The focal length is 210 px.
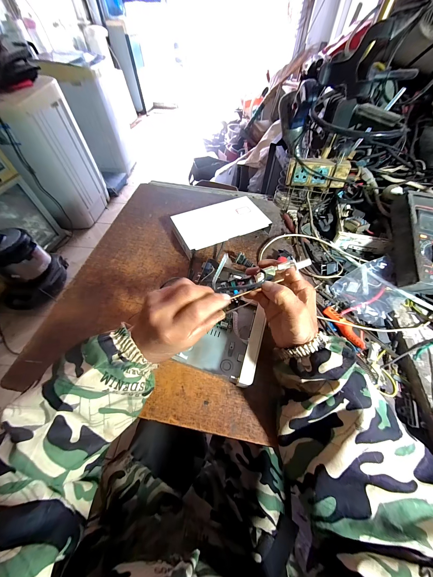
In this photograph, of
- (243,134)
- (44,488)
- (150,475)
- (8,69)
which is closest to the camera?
(44,488)

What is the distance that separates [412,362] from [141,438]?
0.625 meters

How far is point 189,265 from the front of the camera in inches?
18.90

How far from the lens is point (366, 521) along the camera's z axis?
0.222 m

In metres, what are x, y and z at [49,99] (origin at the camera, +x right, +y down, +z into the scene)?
(-1.021, -1.159, 1.275)

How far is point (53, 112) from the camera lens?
1.298 metres

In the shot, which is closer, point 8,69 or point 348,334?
point 348,334

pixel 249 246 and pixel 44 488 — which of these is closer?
pixel 44 488

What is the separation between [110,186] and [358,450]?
93.02 inches

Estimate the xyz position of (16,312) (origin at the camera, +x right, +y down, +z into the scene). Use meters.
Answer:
(-1.210, 0.148, 1.261)

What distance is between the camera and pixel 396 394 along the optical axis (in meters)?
0.345

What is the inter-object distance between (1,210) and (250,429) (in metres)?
1.968

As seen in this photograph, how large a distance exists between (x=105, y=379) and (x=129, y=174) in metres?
2.525

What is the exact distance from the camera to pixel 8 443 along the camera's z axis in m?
0.243

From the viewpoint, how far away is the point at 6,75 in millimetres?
1112

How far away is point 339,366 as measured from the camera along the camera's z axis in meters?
0.243

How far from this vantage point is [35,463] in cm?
23.0

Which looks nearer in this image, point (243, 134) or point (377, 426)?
point (377, 426)

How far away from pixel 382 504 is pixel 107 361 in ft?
1.148

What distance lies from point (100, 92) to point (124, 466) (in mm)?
2515

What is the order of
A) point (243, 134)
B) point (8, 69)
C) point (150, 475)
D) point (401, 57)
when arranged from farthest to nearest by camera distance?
1. point (243, 134)
2. point (8, 69)
3. point (401, 57)
4. point (150, 475)

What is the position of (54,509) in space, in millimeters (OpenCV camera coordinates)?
(-176, 242, 227)

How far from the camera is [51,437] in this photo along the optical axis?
0.828ft
